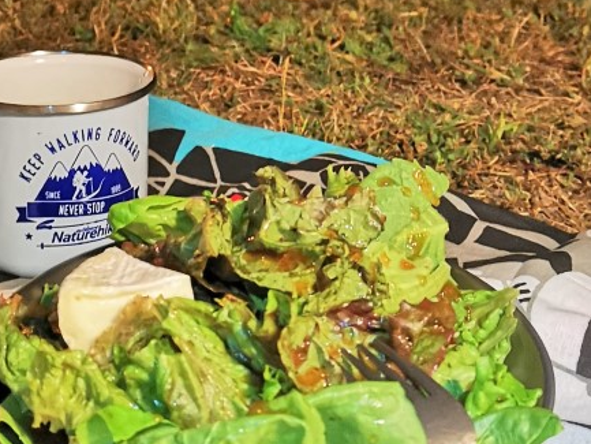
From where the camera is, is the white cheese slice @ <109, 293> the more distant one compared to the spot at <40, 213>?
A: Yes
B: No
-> B: No
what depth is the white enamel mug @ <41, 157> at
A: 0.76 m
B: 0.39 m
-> A: 0.76 m
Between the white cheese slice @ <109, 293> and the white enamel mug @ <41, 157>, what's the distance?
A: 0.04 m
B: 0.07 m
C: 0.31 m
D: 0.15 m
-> D: 0.15 m
